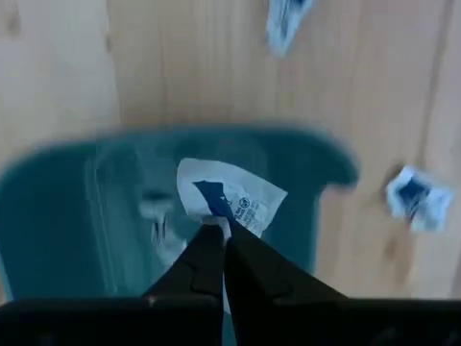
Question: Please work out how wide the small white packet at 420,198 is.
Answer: 2.9 centimetres.

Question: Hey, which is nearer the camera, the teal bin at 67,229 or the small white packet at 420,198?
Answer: The teal bin.

